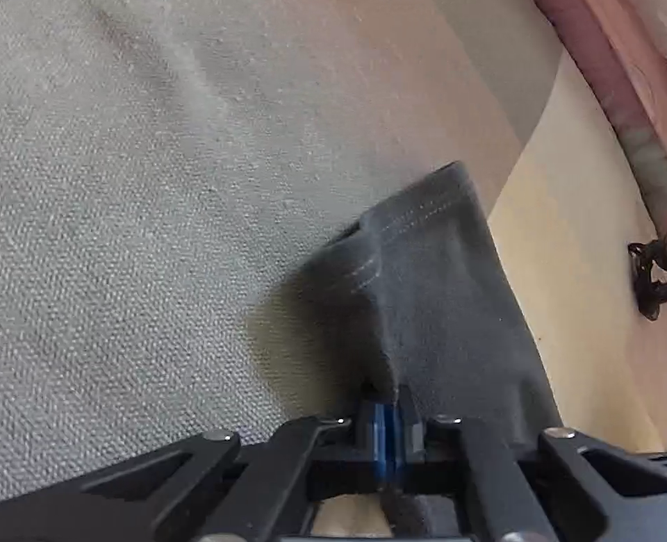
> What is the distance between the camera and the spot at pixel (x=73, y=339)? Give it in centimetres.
9.5 cm.
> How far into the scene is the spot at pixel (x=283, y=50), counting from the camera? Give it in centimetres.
16.0 cm.
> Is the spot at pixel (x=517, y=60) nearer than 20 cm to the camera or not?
No.
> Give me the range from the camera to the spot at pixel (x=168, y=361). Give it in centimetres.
10.8 cm.
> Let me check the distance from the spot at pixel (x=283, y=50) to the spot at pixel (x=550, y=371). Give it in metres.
0.187 m.
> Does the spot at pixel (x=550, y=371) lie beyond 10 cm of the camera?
Yes.
